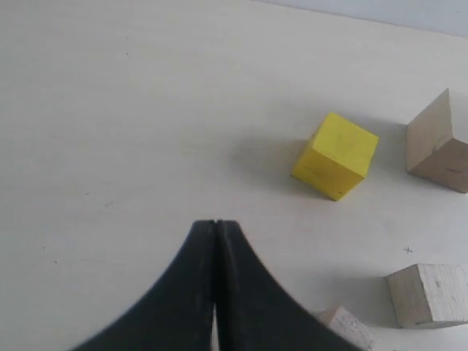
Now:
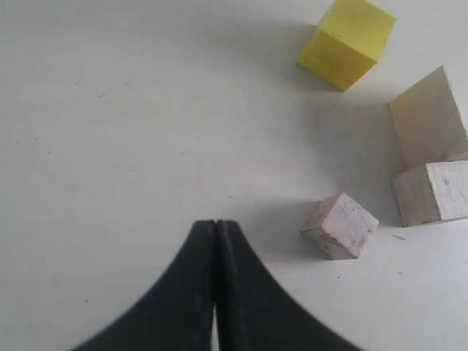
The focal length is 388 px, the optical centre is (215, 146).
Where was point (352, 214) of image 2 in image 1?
[351, 329]
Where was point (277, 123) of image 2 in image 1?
[275, 232]
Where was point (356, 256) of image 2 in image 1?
out of view
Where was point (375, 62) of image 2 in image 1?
[363, 177]
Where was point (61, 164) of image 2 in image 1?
[68, 273]
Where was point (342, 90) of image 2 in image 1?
[335, 200]
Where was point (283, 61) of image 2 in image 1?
[279, 172]
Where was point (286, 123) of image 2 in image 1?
[283, 232]
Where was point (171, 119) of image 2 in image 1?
[174, 228]
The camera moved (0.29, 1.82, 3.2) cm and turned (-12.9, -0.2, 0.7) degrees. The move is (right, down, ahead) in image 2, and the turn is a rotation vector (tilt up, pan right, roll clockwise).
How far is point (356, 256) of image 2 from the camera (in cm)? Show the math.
Match in image 1: out of view, so can't triangulate
Estimated depth ≈ 31.6 cm
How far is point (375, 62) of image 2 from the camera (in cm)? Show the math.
Match in image 1: (363, 177)
Lens distortion: small
With the camera's turn undone = (363, 177) rotated by (12.9, 0.2, -0.7) degrees = (366, 87)
Parallax in y = 87 − 62 = 25 px
Pixels from centre = 87 − 146 = -59 px
Depth = (focal length × move down − pixels from centre × move ahead) / parallax = (388 × 1.82 − (-59) × 3.2) / 25 = (706.16 − (-188.8)) / 25 = 894.96 / 25 = 35.8 cm
